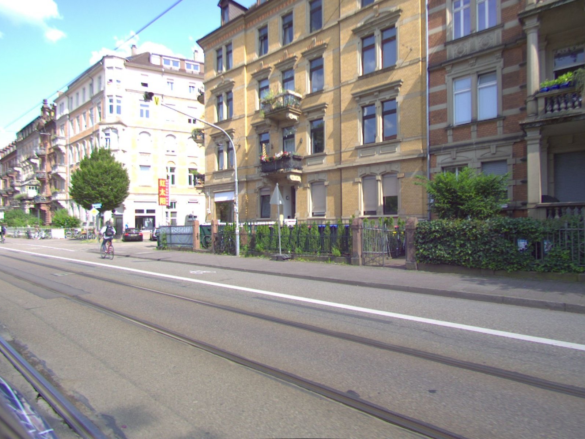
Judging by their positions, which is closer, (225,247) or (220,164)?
(225,247)

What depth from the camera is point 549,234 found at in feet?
28.5

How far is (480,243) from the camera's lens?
31.5 feet

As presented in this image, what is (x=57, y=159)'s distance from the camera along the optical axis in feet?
181

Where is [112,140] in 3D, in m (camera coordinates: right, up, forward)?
(-20.24, 8.69, 41.92)

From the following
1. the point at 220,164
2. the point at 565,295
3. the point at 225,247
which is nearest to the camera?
the point at 565,295

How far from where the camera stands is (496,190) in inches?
475

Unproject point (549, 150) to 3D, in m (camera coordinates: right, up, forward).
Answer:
(9.66, 2.50, 13.37)

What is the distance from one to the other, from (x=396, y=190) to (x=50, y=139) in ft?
198

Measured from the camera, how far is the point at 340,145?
20168mm

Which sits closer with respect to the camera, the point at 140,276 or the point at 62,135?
the point at 140,276

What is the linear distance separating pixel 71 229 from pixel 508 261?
4639cm

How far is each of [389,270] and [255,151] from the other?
52.8 ft

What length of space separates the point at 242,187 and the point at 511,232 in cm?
1911

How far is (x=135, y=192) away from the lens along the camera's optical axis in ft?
141

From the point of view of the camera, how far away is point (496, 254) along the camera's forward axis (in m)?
9.30

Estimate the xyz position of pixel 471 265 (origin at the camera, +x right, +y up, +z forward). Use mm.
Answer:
(4871, -1206, 9727)

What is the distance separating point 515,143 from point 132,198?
39430mm

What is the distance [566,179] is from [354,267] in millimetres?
8744

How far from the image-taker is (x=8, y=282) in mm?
10642

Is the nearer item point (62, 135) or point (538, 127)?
point (538, 127)

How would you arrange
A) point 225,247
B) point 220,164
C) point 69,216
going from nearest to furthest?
1. point 225,247
2. point 220,164
3. point 69,216

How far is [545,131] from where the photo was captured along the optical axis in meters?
12.7
